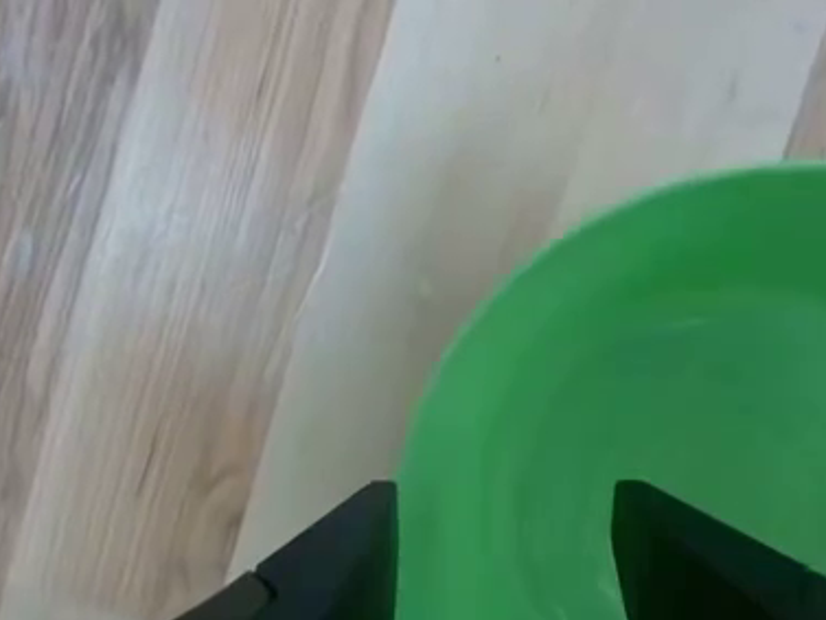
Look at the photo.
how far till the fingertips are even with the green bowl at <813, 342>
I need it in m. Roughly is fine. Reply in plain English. Along the tool axis, the green bowl at <813, 342> sits beyond the tool tip by 0.04 m.
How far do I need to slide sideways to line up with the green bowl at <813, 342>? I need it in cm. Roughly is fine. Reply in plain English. The lateral offset of the green bowl at <813, 342> from the gripper fingertips is 6 cm right.
